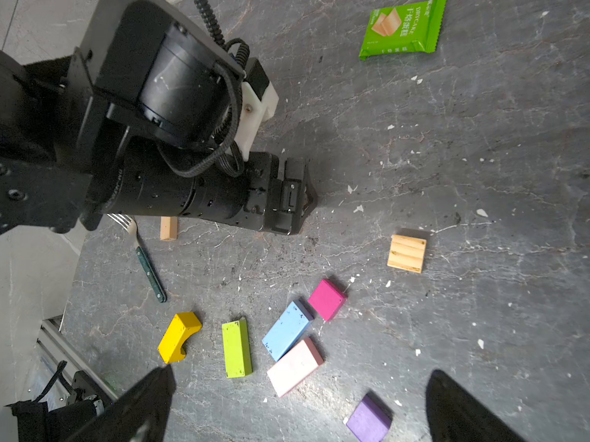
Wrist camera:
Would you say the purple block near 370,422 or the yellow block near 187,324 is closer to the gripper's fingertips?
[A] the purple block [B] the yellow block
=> [A] the purple block
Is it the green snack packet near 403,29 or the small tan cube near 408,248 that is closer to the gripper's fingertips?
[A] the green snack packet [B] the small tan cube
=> [B] the small tan cube
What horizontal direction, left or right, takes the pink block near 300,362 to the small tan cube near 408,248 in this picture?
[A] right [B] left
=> [A] right
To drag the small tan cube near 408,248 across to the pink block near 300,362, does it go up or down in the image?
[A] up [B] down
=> [B] down
